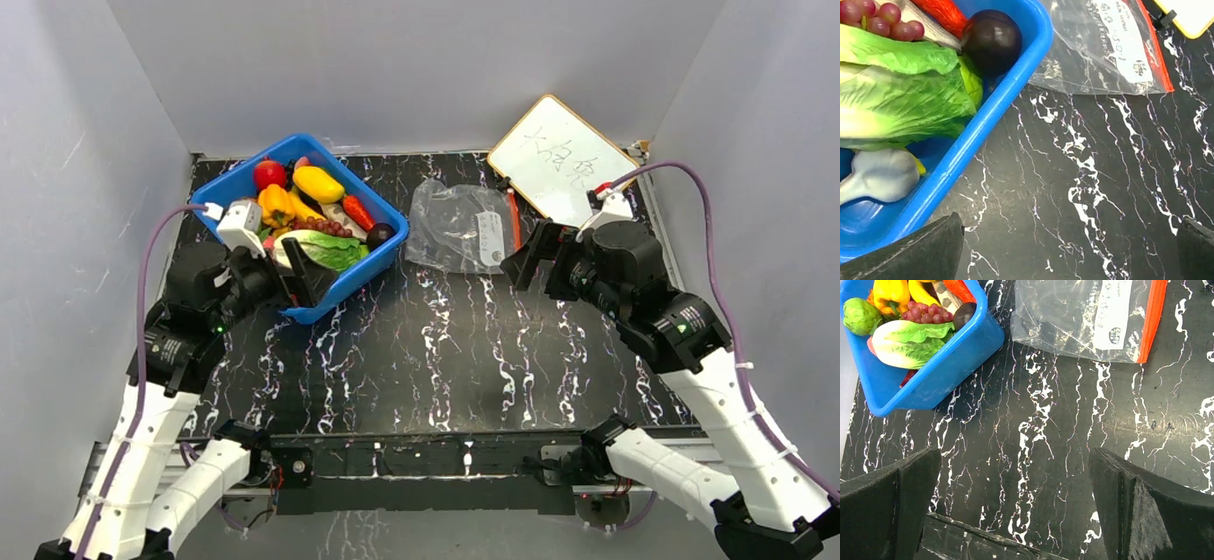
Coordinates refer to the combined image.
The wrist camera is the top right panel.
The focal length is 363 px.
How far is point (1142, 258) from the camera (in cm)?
50.1
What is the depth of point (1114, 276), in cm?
47.3
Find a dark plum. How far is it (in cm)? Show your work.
Position in the image: (991, 41)
Edges: (969, 60), (1015, 22)
Apparent size = sqrt((1015 - 969)**2 + (60 - 22)**2) = 60 px
Physical size ~ 5.9 cm
Depth = focal length * physical size / apparent size = 363 * 5.9 / 60 = 35.7 cm
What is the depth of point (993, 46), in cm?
35.2
